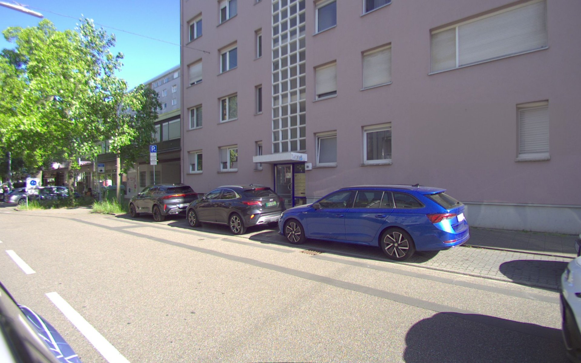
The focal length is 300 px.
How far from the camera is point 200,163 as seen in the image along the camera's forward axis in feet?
72.1

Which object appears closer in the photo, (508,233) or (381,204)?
(381,204)

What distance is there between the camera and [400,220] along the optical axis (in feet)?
19.4

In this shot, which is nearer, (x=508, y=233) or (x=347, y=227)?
(x=347, y=227)

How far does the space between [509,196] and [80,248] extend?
11314mm

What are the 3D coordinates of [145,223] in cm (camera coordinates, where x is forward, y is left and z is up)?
(1327, 618, -182)

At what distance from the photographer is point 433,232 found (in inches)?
219

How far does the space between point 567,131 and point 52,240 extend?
1400 cm

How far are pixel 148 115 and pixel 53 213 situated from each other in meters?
8.26

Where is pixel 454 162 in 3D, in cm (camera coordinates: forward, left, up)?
(921, -514, 53)

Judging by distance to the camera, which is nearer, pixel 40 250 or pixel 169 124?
pixel 40 250

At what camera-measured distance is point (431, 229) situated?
561 centimetres

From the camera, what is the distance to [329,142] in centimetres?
1278

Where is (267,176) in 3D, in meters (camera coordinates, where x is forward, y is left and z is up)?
(14.65, 0.92, 0.21)

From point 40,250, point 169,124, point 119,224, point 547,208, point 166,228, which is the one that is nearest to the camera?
point 40,250

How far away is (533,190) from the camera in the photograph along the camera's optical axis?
26.2ft

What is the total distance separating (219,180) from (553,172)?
14.3m

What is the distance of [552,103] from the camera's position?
7749mm

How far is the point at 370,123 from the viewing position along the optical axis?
36.3 ft

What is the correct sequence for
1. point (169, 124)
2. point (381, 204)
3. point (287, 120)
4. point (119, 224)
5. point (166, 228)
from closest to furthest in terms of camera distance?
point (381, 204) → point (166, 228) → point (119, 224) → point (287, 120) → point (169, 124)

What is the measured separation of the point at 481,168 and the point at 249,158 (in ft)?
33.3

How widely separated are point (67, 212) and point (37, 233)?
35.0ft

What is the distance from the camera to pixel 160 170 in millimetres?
28314
